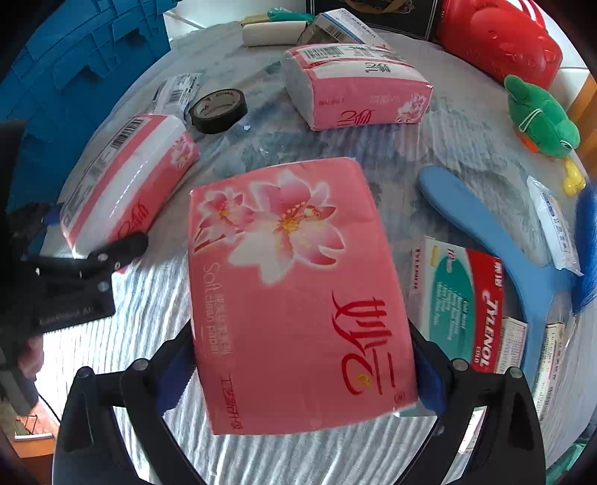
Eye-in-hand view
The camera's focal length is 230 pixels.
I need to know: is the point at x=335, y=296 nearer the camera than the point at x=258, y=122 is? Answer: yes
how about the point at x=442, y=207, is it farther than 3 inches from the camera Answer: yes
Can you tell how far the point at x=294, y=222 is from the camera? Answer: About 3.7 inches.
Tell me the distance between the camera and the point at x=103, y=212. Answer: It's 4.2 inches away.
